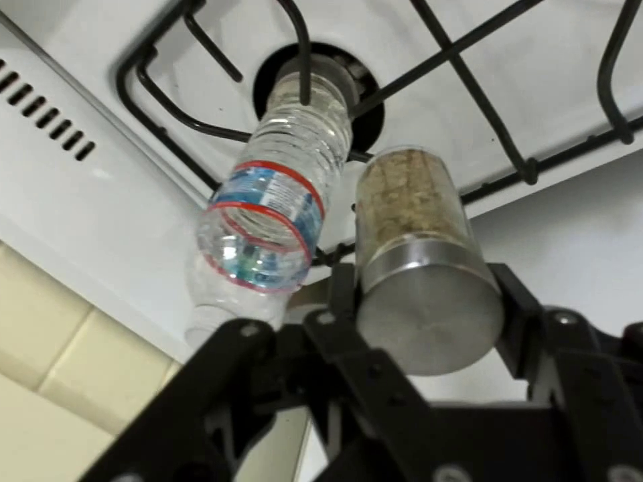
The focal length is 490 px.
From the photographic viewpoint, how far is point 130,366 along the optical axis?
41.5cm

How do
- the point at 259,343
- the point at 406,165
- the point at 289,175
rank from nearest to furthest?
the point at 259,343 → the point at 406,165 → the point at 289,175

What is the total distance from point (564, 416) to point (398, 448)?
0.033 metres

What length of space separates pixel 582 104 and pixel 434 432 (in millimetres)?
313

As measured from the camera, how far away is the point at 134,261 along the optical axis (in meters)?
0.397

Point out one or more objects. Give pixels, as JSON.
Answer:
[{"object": "clear water bottle", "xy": [276, 187]}, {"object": "glass jar", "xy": [410, 194]}]

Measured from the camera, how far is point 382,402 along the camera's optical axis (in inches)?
3.42

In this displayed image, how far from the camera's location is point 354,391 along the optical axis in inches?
3.53

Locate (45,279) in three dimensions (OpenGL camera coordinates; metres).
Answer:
(-0.214, -0.030, -0.384)

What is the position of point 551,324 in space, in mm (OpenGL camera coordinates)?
(57, -21, -122)

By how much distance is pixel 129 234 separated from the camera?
1.294 feet

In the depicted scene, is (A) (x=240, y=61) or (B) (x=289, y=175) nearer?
(B) (x=289, y=175)

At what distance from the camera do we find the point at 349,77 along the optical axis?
356 mm

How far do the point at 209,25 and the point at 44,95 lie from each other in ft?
0.426

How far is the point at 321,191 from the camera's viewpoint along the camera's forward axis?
28.5 cm

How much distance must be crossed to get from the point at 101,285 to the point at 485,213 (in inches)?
12.53

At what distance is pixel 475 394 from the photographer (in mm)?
387

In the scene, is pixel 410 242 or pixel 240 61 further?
pixel 240 61
